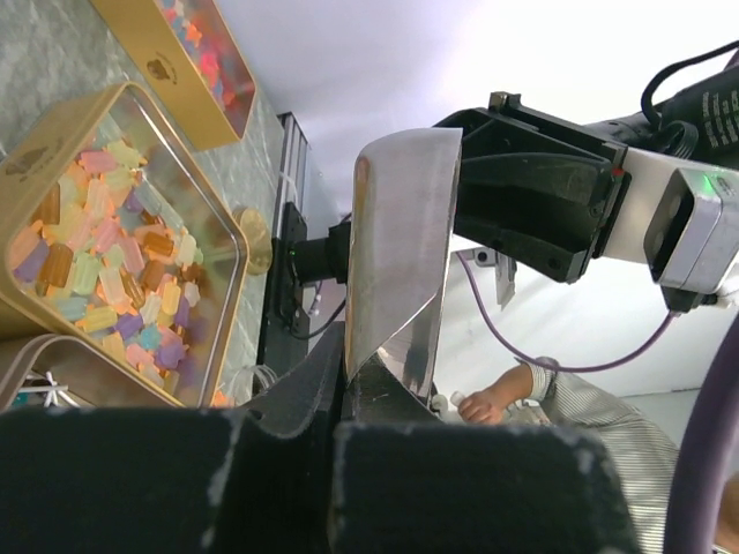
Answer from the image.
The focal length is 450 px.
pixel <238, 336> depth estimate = 50.5 cm
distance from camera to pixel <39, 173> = 24.8 cm
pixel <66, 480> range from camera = 3.1 cm
